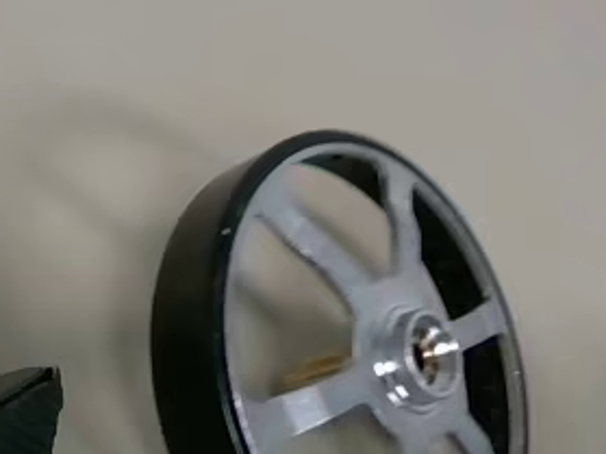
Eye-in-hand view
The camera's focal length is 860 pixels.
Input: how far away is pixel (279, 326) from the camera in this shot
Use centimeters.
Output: Roughly 16.8 centimeters.
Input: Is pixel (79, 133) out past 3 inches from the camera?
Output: yes
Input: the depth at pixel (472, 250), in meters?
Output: Roughly 0.175 meters.
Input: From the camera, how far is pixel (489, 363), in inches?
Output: Around 7.0 inches.
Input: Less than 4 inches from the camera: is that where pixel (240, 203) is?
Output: no
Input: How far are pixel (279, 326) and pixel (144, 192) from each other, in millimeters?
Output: 37 millimeters or so.
